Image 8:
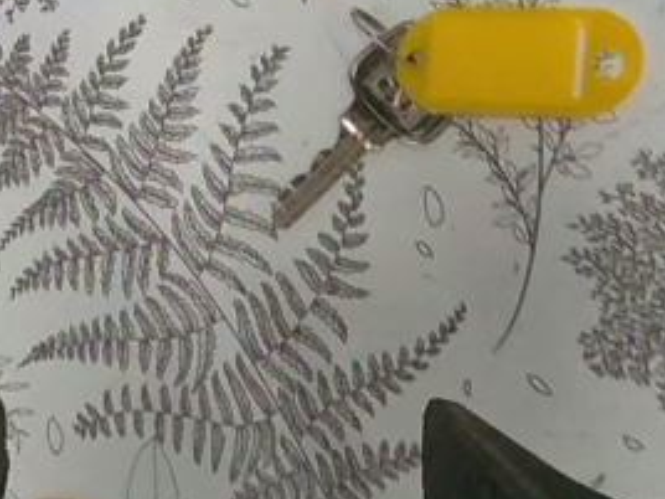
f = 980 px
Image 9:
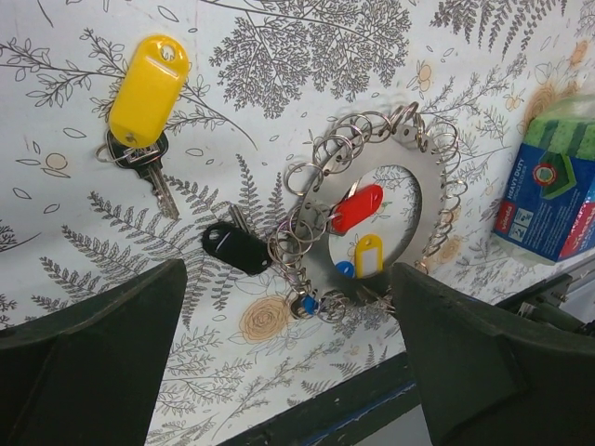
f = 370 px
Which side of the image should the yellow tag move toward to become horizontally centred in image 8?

left

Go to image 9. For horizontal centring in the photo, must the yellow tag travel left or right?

right

